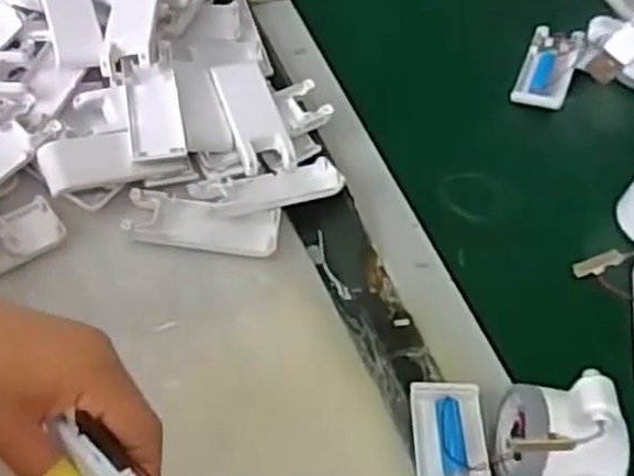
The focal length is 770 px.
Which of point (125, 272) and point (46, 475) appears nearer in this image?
point (46, 475)

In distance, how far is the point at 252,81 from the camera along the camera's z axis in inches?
22.85

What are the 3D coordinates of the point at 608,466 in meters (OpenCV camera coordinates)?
(0.146, 0.117, 0.429)

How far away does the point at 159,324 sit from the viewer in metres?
0.47

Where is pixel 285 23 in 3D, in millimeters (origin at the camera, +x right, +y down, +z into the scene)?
(-29, -190, 685)

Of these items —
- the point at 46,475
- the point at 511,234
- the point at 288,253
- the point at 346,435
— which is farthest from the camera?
the point at 511,234

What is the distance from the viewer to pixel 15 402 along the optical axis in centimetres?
31.5

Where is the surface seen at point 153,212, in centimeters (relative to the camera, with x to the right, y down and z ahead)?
(-11.5, -1.8, 53.0)

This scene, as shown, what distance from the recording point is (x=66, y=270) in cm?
48.9

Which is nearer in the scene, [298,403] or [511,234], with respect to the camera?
[298,403]

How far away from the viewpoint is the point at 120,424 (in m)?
0.33

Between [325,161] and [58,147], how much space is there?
0.19 m

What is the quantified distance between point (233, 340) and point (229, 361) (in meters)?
0.01

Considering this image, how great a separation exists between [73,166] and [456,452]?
11.76 inches

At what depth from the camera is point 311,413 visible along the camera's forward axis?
1.551 feet

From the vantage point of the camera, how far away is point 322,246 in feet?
1.79

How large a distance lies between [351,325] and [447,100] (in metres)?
0.34

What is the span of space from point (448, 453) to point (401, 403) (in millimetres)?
49

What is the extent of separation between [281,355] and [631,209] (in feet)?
0.93

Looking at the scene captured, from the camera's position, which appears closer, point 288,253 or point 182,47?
point 288,253

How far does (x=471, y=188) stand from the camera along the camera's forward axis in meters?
0.60

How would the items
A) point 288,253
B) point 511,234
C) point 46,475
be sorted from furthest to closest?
point 511,234 > point 288,253 > point 46,475

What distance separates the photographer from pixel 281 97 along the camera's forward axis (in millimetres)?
582
